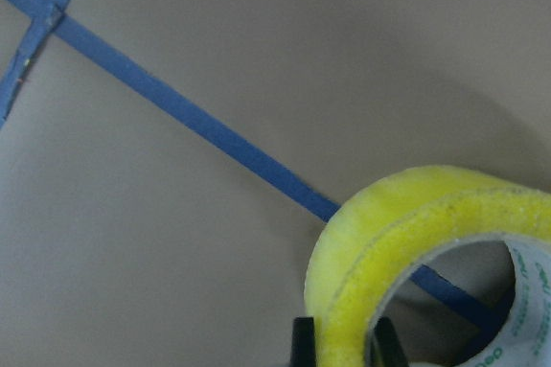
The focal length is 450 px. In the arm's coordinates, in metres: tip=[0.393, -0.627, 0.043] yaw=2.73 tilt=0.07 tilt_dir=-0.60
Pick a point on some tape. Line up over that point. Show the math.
Tape: at (420, 213)
Where the gripper would land: (341, 345)
Error right in the picture ≈ 0.025 m
Error up in the picture ≈ 0.050 m
Picture right, in the arm's axes = (cos(yaw), sin(yaw)) = (cos(2.73), sin(2.73)) = (-0.916, 0.400)
Picture up, in the arm's axes = (-sin(yaw), cos(yaw)) = (-0.400, -0.916)
Move = error right · picture right + error up · picture up = 0.025 · (-0.916, 0.400) + 0.050 · (-0.400, -0.916) = (-0.043, -0.036) m
Target = tip + move = (0.393, -0.627) + (-0.043, -0.036) = (0.350, -0.663) m
Distance to move = √((-0.043)² + (-0.036)²) = 0.056 m
Lined up to begin with (within 0.02 m)? 0.056 ≥ 0.02, so no
